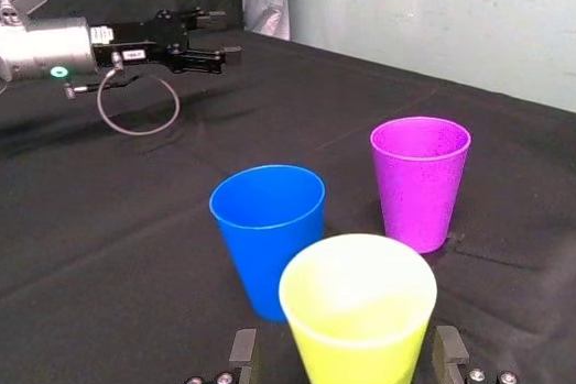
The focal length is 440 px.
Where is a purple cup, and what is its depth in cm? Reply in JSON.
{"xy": [414, 147], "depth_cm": 32.3}
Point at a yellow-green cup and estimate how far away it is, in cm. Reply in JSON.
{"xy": [357, 293], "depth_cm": 20.7}
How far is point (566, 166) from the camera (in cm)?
39.0
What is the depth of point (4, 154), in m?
0.50
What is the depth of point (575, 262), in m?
0.29
